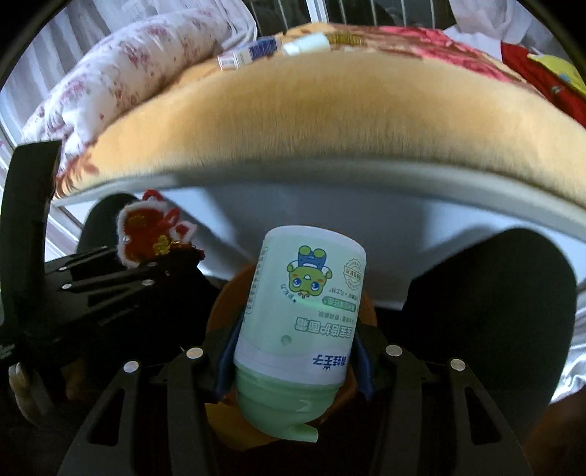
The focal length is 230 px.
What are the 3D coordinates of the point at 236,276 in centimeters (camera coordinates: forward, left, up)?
(33.0, 8.8, -3.4)

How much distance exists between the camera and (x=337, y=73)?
0.370 feet

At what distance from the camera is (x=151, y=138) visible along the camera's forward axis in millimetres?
174

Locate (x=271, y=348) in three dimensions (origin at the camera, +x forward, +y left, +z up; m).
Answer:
(0.076, 0.009, -0.034)

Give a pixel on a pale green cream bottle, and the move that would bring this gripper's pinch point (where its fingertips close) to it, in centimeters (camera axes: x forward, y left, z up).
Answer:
[304, 322], offset (-5.1, -0.2, 1.2)

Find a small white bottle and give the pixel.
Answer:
(305, 42)

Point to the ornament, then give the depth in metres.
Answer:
(147, 234), 0.151 metres

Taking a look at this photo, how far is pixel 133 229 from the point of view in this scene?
0.14 m

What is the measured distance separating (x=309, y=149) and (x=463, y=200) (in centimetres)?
12.9

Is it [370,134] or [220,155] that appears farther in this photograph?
[220,155]

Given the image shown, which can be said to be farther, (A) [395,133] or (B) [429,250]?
(B) [429,250]

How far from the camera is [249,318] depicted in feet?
0.28

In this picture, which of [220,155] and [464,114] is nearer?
[464,114]

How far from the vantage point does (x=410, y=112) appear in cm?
10.0

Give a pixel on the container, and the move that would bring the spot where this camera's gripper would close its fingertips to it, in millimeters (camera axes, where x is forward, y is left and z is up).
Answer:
(222, 311), offset (194, 111, -52)

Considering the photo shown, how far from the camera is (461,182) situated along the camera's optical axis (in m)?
0.12

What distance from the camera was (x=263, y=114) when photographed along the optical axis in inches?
5.23

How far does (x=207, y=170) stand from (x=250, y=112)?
0.07 metres

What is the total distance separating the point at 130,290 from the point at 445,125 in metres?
0.20

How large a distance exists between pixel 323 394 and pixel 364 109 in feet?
0.48

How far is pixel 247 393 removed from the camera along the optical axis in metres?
0.08
